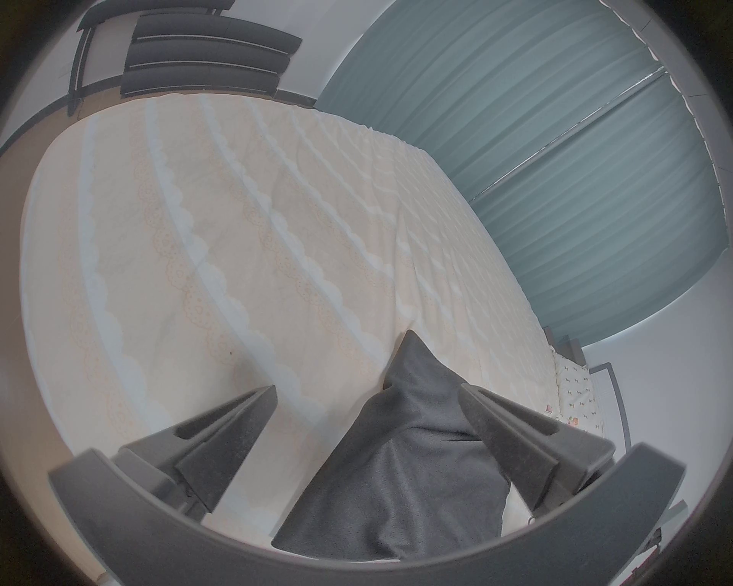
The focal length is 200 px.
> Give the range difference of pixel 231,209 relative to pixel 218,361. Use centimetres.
4.3 centimetres
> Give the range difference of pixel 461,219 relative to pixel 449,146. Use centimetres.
-51.4 centimetres
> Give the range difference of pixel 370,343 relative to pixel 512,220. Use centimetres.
-100.9 centimetres
